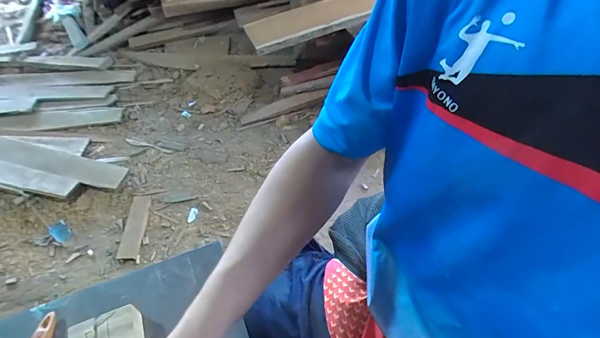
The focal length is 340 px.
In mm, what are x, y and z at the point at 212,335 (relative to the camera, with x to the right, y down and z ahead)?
(-73, 138, 278)

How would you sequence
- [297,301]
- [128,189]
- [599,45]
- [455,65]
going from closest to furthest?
1. [599,45]
2. [455,65]
3. [297,301]
4. [128,189]

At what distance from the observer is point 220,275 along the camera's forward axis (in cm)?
30.1

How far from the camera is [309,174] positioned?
359 millimetres

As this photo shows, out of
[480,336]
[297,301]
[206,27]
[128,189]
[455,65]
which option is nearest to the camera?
[455,65]

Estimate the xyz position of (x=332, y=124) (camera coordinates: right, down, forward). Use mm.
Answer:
(34, -46, 350)

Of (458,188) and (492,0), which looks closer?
(492,0)

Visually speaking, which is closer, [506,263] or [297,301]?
[506,263]

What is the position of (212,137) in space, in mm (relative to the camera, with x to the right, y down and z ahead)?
(-461, -166, 1770)

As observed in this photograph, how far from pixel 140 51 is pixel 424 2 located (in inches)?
97.53

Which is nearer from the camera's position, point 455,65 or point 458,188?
point 455,65

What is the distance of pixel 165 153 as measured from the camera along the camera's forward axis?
1.71 metres

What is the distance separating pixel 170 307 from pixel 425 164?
37.2cm

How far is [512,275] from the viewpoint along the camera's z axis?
0.781 ft

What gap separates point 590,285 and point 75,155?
75.97 inches

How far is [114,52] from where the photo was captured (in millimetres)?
2237

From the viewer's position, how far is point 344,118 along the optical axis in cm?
33.3

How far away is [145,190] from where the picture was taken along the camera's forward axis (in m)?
1.53

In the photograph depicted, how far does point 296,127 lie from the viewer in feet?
5.93

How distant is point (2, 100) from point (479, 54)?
2477mm

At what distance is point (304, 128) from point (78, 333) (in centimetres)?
151.2

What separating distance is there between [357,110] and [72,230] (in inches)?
59.58

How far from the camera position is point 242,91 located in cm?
200.6
